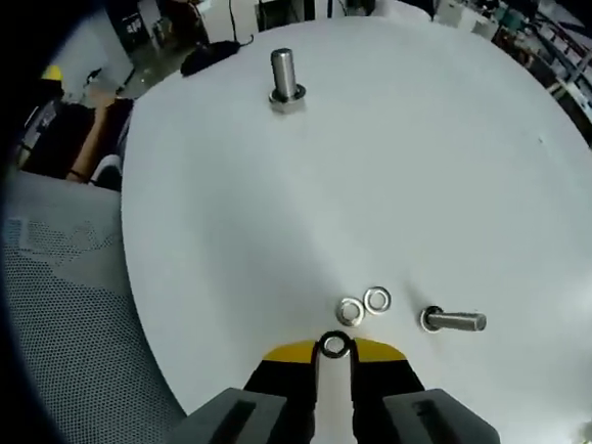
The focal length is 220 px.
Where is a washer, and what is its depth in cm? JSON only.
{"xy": [377, 291], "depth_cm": 14.2}
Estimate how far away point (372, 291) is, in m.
0.142
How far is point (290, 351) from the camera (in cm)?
9.1
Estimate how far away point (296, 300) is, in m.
0.141
